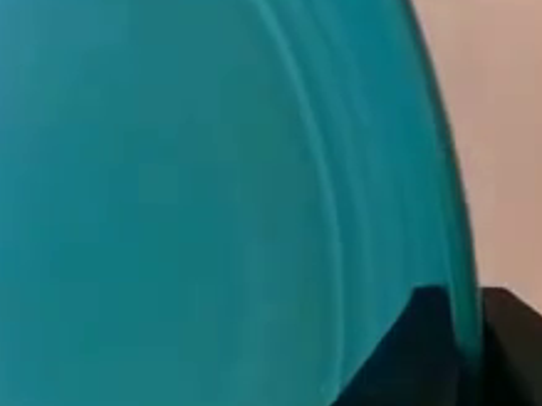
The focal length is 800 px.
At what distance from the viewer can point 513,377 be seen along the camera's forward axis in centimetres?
7.7

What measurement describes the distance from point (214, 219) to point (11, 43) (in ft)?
0.178

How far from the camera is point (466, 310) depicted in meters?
0.094

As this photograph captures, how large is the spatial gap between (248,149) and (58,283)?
0.180 feet

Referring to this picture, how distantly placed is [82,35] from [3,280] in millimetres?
57

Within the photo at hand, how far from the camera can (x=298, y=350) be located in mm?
142

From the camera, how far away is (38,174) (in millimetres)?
166

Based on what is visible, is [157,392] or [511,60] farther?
[511,60]

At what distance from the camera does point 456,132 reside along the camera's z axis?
258 mm

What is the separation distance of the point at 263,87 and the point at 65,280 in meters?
0.062

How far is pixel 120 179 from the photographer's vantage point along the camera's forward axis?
0.156 meters

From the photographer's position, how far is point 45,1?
0.155 meters

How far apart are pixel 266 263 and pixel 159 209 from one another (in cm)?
2.4

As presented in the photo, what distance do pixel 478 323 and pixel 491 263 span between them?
0.174 m

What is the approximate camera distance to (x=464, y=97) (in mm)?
255

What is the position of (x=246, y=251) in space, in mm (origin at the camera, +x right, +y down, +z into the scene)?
(-4, 8, 145)

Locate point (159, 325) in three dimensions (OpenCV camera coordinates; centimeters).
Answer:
(-2.0, 2.3, 15.8)

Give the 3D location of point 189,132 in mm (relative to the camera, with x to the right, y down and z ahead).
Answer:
(-14, -13, 146)

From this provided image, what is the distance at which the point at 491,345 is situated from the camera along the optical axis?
0.086m
